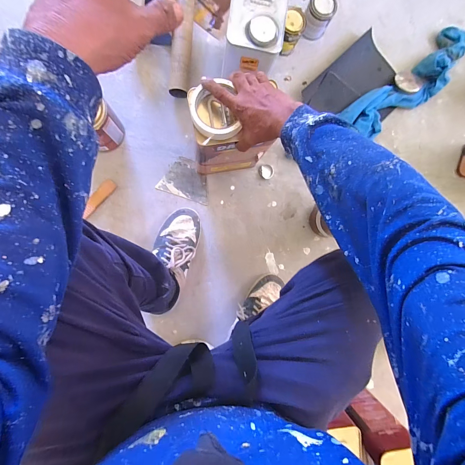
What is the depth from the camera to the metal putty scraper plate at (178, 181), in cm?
73.0
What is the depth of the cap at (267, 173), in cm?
74.5
